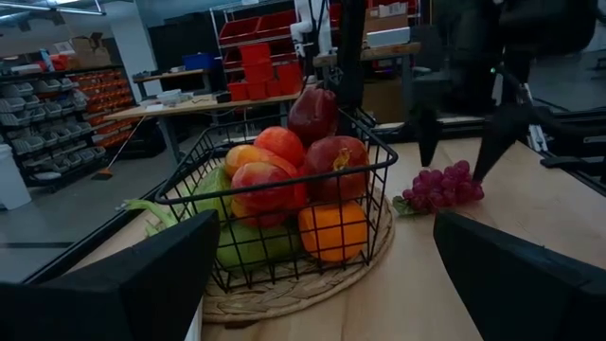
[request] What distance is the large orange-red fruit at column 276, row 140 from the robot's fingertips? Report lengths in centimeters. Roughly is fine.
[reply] 28
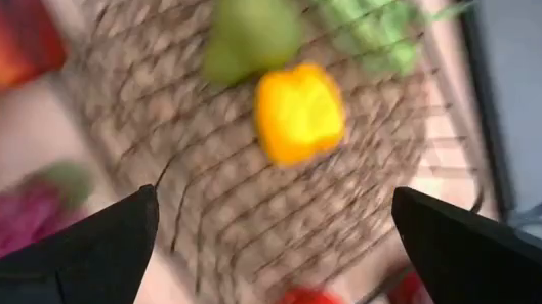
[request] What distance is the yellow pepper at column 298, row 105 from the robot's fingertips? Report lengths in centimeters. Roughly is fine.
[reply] 16
